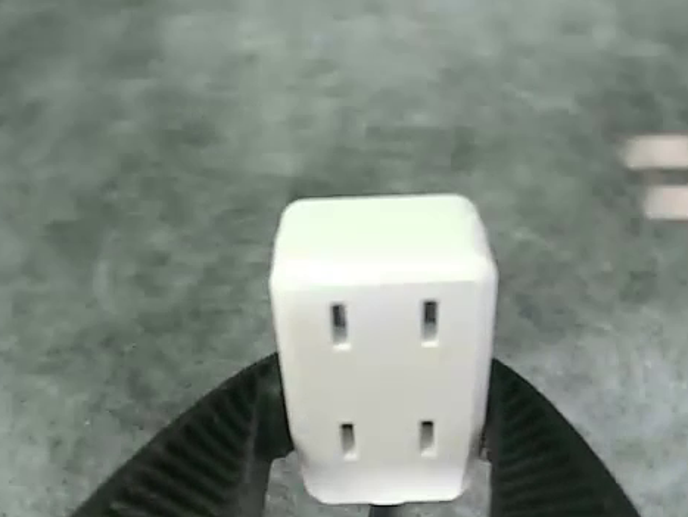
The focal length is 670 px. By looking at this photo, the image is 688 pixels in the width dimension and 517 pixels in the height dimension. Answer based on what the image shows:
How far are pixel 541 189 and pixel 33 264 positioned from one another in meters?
0.10

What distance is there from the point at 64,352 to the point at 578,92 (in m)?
0.12

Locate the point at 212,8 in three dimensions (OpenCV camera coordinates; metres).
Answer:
(-0.024, -0.046, 0.124)

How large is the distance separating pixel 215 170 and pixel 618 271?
0.08m

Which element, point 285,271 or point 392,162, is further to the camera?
point 392,162

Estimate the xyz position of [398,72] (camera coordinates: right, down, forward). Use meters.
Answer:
(0.010, -0.035, 0.125)

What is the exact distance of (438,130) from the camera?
5.05 inches

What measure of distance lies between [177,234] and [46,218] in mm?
27

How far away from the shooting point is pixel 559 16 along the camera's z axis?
0.12 metres

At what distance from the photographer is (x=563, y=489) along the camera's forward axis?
0.09 meters

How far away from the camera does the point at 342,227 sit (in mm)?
105

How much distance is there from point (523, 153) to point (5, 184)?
0.340 feet

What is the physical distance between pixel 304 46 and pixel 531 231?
0.188 ft

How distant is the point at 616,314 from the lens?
0.14 meters

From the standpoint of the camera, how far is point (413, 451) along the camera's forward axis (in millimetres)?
114

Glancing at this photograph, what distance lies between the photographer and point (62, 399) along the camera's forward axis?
151mm

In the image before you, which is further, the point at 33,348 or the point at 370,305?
the point at 33,348

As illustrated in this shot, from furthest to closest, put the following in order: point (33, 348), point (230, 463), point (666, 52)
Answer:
point (33, 348)
point (666, 52)
point (230, 463)

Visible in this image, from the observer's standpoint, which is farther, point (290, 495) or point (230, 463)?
point (290, 495)

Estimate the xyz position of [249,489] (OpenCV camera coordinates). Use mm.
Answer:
(-14, 33, 96)

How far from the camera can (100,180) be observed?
0.14 metres

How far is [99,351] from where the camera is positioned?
14.7 cm

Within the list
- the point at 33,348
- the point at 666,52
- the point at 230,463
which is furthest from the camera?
the point at 33,348
